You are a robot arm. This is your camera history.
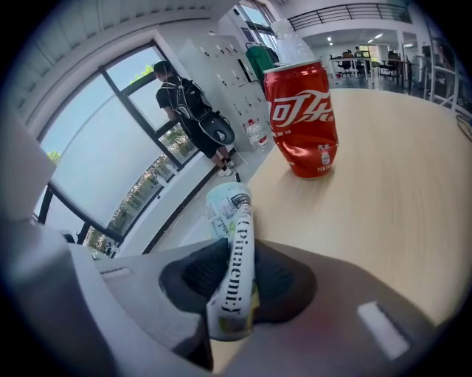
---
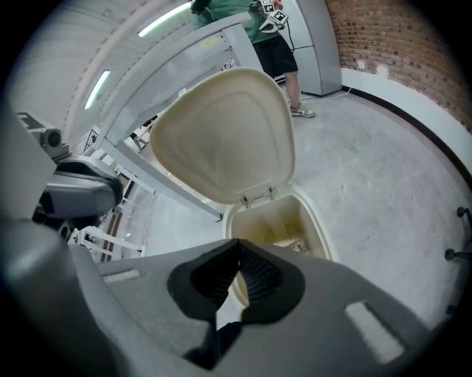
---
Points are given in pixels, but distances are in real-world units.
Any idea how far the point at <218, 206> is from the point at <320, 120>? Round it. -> 1.2 metres
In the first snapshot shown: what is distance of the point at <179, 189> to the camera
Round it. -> 1.5 metres
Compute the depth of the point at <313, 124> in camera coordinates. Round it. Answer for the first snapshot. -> 0.1 metres
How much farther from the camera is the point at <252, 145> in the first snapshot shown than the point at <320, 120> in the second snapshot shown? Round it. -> 0.7 metres
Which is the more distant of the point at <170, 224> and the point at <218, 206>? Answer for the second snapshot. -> the point at <170, 224>
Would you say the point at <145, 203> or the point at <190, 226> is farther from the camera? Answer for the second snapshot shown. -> the point at <145, 203>
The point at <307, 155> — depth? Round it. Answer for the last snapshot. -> 0.7 metres
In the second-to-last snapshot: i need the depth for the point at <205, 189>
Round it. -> 1.6 metres
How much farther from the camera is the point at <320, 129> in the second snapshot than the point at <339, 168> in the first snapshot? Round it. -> 0.6 metres
